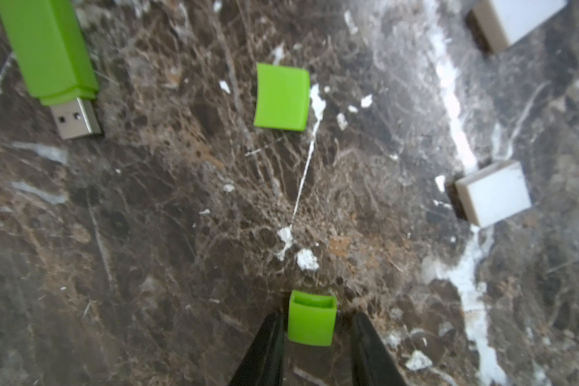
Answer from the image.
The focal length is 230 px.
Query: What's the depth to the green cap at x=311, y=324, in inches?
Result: That's 3.5 inches.
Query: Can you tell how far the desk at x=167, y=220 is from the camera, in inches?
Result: 3.7 inches, roughly.
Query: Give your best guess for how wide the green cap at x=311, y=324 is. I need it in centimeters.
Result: Something like 1.8 centimeters.
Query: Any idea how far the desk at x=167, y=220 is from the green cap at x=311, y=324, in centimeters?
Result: About 7.0 centimeters apart.
